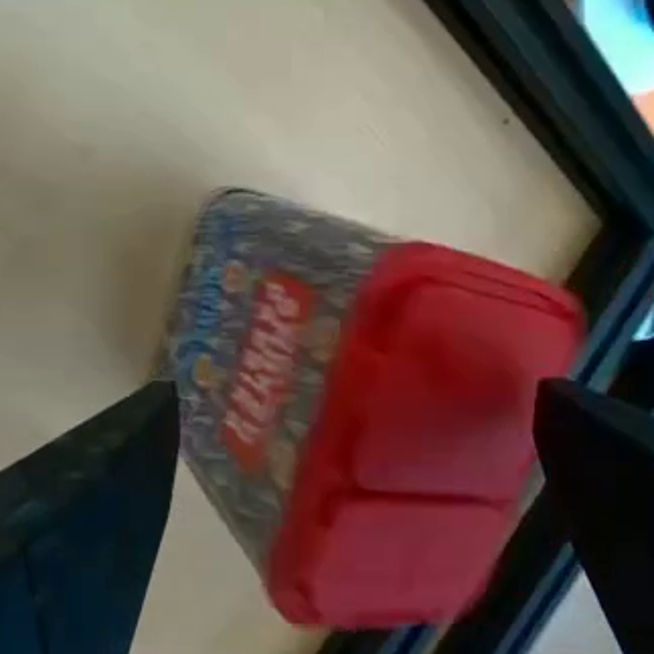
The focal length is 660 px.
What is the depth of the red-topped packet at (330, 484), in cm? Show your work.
Actual size ≈ 6.0 cm
Endpoints: (291, 620), (401, 241)
Size in the image = √((401 - 291)² + (620 - 241)²) = 395 px
Depth = focal length × actual size / size in the image = 660 × 6.0 / 395 = 10.0 cm
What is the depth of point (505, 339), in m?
0.105
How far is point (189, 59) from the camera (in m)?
0.153
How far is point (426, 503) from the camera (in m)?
0.105
